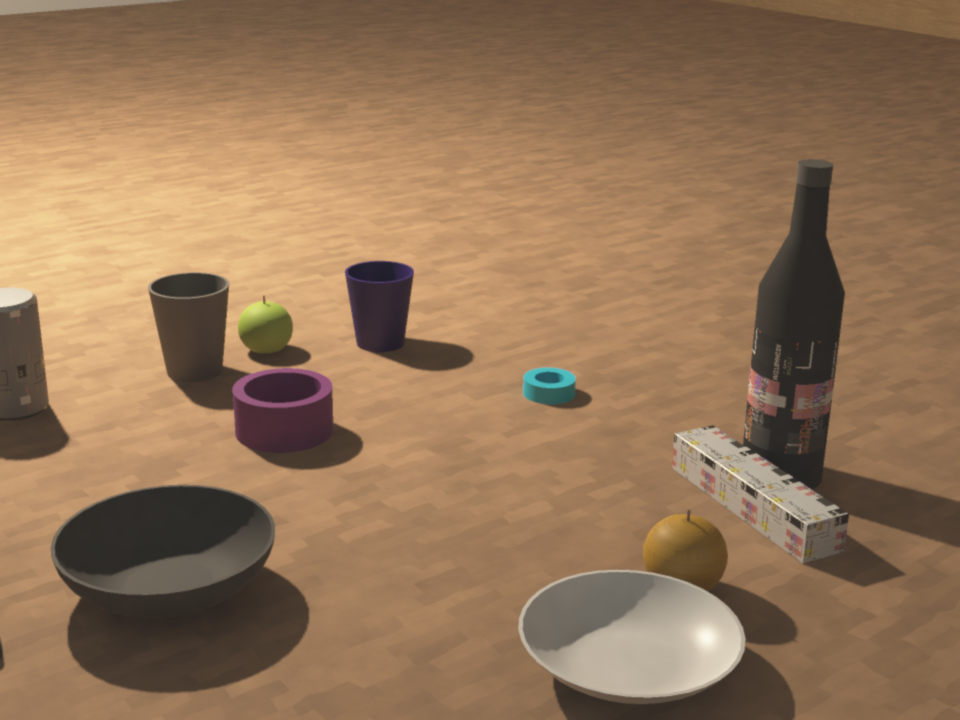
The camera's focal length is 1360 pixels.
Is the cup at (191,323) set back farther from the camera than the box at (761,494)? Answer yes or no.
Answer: yes
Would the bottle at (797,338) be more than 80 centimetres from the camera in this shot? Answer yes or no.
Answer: yes
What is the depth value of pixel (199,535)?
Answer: approximately 114 centimetres
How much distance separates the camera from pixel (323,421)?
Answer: approximately 133 centimetres
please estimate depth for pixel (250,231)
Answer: approximately 199 centimetres
